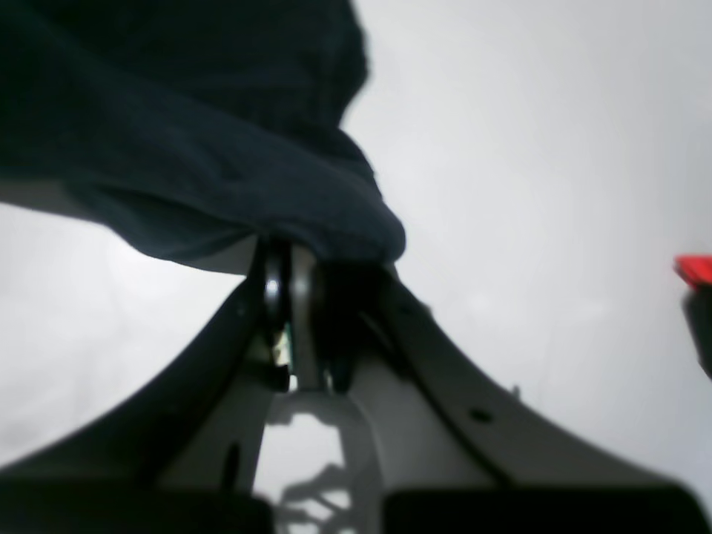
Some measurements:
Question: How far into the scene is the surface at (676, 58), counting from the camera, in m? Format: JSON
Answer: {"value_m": 0.338}

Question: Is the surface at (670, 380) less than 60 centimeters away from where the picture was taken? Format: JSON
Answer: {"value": true}

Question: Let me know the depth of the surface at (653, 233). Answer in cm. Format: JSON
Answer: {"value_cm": 33.3}

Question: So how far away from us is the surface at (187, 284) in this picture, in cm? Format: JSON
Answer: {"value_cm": 24.9}

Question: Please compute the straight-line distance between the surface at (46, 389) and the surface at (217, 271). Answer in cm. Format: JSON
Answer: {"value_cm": 12.5}

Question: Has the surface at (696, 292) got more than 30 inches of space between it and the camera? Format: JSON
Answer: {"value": false}

